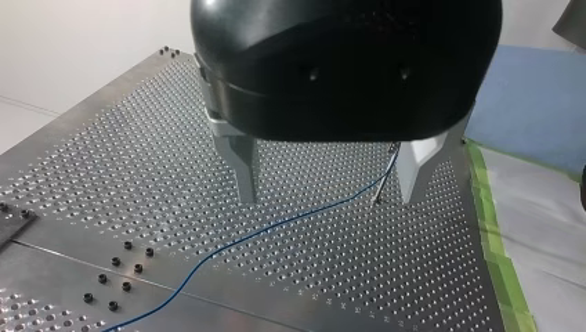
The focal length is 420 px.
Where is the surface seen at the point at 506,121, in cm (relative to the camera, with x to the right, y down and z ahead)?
(62.3, -17.3, 126.0)

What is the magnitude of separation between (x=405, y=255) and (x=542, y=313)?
0.218 metres

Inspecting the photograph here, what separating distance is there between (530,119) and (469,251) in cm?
72.9

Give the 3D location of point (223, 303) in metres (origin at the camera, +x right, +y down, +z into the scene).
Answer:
(-0.092, 0.154, 0.520)

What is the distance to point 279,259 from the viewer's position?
0.603 metres

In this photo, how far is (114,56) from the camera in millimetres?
1680

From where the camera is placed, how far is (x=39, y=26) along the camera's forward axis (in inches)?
65.68

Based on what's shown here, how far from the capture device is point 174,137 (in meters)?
0.787

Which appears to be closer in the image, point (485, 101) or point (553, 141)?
point (553, 141)

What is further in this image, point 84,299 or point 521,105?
point 521,105

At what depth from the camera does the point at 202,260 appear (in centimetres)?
56.7

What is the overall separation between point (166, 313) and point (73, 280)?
11.8 centimetres

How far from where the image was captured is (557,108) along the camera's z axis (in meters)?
1.265

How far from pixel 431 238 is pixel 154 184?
1.544 ft

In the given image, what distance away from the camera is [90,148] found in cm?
70.2

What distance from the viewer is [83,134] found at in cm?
72.7

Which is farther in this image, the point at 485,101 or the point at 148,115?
the point at 485,101

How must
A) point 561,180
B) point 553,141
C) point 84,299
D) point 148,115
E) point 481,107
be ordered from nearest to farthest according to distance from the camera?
point 84,299 < point 148,115 < point 561,180 < point 553,141 < point 481,107

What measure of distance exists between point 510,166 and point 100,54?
154.1 centimetres

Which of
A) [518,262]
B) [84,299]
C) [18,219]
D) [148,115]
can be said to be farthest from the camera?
[148,115]

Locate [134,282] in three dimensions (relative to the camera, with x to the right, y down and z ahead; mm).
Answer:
(-199, 127, 515)

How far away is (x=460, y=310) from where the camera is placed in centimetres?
60.5

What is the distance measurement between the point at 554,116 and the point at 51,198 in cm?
130.7
